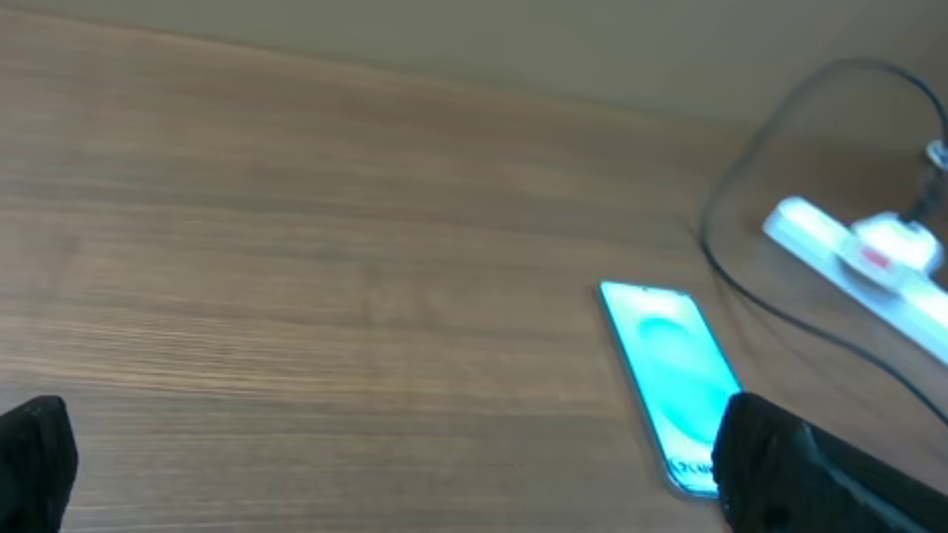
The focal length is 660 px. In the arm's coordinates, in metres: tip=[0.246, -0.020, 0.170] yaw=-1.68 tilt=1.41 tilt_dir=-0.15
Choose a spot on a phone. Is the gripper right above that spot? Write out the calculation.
Phone: at (687, 386)
Going straight down, the gripper lands: below the image
Error right in the image ~ 0.218 m
Error up in the image ~ 0.189 m
Image right, in the arm's axes = (cos(yaw), sin(yaw)) = (cos(-1.68), sin(-1.68)) = (-0.109, -0.994)
Image up, in the arm's axes = (-sin(yaw), cos(yaw)) = (0.994, -0.109)
Move = error right * image right + error up * image up = 0.218 * (-0.109, -0.994) + 0.189 * (0.994, -0.109) = (0.164, -0.237) m
Target = tip + move = (0.246, -0.020) + (0.164, -0.237) = (0.410, -0.257) m
Length of the move = sqrt(0.164**2 + (-0.237)**2) = 0.288 m
Lined up (within 0.02 m)? 0.288 >= 0.02, so no
